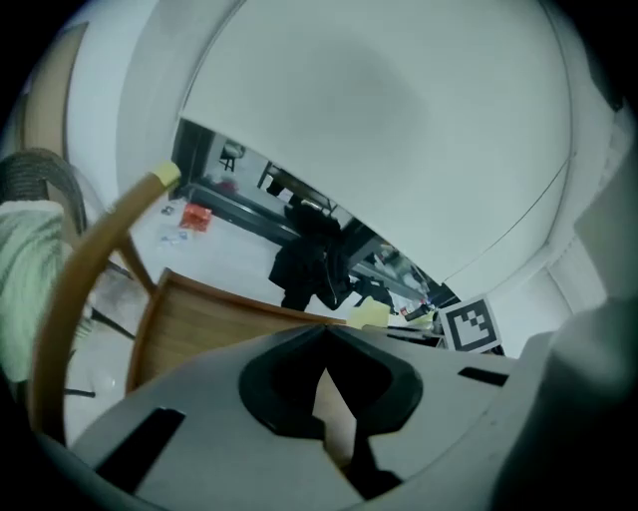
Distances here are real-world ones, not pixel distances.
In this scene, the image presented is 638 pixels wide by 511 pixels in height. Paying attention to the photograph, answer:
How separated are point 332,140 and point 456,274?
1.313 meters

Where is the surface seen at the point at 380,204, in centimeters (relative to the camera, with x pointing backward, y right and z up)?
(-52.3, 21.4, 18.4)

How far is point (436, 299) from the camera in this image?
1.615 metres

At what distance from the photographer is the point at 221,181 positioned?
28.84 inches

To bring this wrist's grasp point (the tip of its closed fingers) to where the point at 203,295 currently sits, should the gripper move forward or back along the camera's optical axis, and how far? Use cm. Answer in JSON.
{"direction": "forward", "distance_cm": 7.1}

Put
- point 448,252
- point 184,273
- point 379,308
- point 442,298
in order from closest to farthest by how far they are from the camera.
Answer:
1. point 379,308
2. point 184,273
3. point 448,252
4. point 442,298

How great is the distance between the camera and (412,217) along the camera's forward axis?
1.872ft

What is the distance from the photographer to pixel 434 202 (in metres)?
0.522

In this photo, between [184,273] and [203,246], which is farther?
[203,246]

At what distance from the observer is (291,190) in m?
1.223

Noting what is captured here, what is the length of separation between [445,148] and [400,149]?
186mm

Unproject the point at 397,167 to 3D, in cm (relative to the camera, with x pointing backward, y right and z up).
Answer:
(-42.7, 24.6, 28.6)

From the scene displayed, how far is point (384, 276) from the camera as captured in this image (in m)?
1.188

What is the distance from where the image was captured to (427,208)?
542 millimetres

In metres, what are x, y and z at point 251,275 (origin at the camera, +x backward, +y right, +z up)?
(-0.551, -0.275, -0.086)

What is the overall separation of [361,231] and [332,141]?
497mm

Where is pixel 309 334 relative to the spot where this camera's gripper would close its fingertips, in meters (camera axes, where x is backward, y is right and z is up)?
(0.019, -0.016, 0.000)

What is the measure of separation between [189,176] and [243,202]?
28.9 cm

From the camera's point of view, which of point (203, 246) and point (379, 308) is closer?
point (379, 308)

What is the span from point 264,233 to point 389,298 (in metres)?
0.890

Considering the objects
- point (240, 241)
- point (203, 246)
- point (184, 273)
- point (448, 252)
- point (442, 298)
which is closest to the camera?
point (184, 273)

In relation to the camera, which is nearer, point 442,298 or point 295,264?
point 295,264

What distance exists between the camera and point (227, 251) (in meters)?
0.541

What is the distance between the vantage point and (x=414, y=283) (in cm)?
168.3

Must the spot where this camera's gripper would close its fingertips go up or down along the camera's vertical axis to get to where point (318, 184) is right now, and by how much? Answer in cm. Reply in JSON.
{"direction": "up", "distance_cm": 27.7}

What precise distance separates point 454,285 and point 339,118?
1.557 m

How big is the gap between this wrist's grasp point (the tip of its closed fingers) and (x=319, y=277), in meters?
0.554
